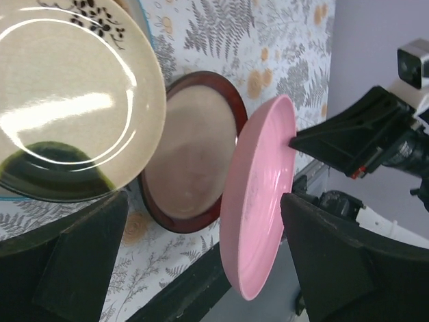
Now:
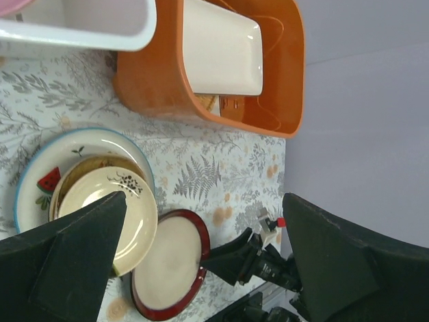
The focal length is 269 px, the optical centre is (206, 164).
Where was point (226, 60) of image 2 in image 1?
out of view
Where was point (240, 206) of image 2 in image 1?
[281, 68]
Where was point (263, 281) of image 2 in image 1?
[310, 162]
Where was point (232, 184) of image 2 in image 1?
[270, 33]
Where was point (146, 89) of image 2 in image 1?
out of view
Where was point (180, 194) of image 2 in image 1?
[196, 48]
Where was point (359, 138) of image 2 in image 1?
out of view
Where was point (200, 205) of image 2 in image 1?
[228, 68]
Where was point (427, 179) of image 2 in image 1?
out of view
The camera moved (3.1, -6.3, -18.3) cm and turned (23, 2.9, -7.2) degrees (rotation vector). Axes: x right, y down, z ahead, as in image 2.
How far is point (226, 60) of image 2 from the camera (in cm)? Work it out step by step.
Same point in image 1: out of view, so can't triangulate
Estimated depth ≈ 49.8 cm
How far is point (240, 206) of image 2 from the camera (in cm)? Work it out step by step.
Same point in image 1: (281, 68)
Lens distortion: small
With the camera's turn undone = (281, 68) rotated by (-23, -2.9, 7.2) degrees = (267, 189)
Shift in x = 267 - 240 = 27 px
Pixels from centre = 267 - 206 = 61 px
Depth = (focal length · move right - pixels from centre · move ahead) / shift = (269 · 3.1 - 61 · (-18.3)) / 27 = (833.9 - (-1116.3)) / 27 = 1950.2 / 27 = 72.2 cm
